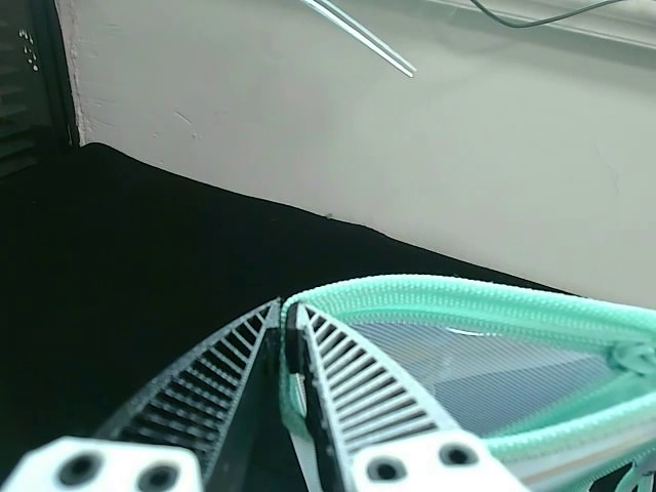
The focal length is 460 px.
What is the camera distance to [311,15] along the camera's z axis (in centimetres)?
56.3

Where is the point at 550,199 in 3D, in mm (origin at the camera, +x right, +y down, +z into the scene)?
(270, -63, 556)

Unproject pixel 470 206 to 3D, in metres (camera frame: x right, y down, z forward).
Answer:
(0.186, -0.058, 0.592)

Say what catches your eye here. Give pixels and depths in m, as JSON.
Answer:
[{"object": "pale wall", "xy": [410, 154], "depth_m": 0.592}, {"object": "teal zip", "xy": [461, 297], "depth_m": 0.162}]

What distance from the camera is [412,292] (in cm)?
16.2

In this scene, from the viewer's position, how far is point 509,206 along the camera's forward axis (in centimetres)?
57.6

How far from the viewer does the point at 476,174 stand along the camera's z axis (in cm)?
57.5

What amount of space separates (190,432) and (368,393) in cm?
3.5

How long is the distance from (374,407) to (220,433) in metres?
0.029

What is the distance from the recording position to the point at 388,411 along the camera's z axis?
0.291 feet

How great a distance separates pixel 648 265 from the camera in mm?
548

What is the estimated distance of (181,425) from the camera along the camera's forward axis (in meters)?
0.087

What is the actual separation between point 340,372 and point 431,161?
52.2 cm

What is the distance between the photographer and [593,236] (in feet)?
1.823

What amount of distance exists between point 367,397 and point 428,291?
75 mm
